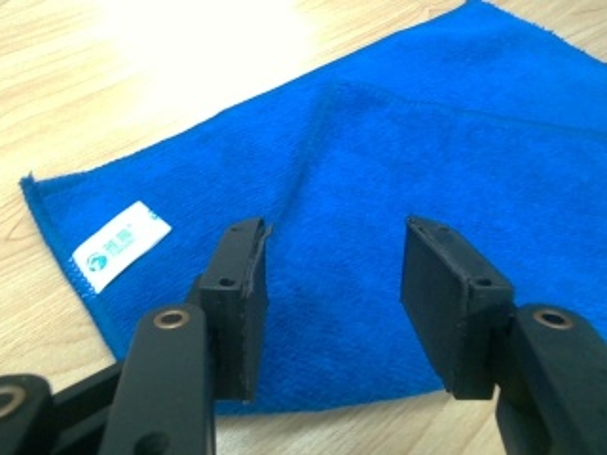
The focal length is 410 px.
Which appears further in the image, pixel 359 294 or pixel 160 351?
pixel 359 294

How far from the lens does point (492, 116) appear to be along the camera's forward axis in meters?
0.21

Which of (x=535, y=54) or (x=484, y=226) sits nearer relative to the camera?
(x=484, y=226)

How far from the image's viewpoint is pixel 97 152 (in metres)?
0.18

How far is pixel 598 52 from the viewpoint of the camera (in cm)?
25.9

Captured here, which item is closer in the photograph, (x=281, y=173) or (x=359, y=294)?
(x=359, y=294)

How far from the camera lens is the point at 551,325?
66mm

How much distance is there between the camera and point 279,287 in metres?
0.15

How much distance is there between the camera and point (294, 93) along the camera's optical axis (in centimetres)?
21.4

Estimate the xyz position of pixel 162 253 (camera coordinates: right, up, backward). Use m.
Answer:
(-0.055, -0.010, -0.158)

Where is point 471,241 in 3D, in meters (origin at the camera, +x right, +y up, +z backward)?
(0.069, -0.006, -0.171)

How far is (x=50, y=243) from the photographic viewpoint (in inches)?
6.14

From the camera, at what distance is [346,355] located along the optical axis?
0.14 m

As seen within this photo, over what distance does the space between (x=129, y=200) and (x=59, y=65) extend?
10.7 cm

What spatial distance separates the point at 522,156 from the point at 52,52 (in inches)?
10.03

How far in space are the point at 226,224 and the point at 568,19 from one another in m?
0.27

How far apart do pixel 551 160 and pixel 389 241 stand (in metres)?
0.10

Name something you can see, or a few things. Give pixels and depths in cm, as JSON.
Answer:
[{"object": "white label", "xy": [120, 245], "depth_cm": 15.9}]
